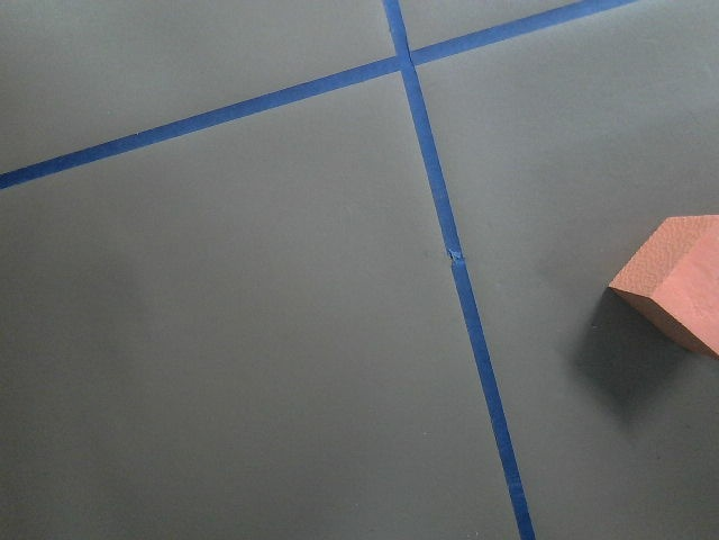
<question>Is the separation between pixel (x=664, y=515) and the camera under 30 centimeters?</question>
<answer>No.</answer>
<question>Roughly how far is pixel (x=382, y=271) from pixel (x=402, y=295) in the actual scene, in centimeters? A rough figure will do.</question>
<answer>Roughly 2 centimeters in a straight line.</answer>
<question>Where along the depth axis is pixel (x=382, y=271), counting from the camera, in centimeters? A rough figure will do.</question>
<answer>That's 36 centimeters.</answer>
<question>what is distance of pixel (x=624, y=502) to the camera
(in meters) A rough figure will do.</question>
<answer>That's 0.36 meters.</answer>
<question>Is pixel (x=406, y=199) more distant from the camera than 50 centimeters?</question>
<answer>No.</answer>
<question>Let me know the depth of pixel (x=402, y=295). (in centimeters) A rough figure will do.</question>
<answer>Looks like 36 centimeters.</answer>
